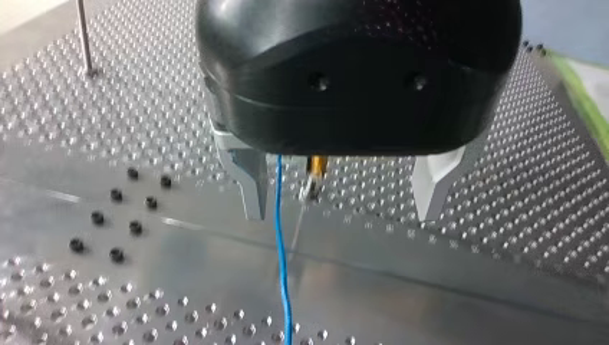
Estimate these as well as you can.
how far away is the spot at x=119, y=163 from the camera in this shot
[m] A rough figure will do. 0.40 meters
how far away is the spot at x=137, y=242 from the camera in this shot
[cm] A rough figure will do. 34 centimeters
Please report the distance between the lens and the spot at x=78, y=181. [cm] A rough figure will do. 37 centimeters
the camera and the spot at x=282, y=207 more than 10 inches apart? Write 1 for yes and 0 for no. 1
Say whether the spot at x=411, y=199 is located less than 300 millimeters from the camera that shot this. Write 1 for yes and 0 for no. 0
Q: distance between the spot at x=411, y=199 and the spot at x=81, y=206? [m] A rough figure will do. 0.30 meters
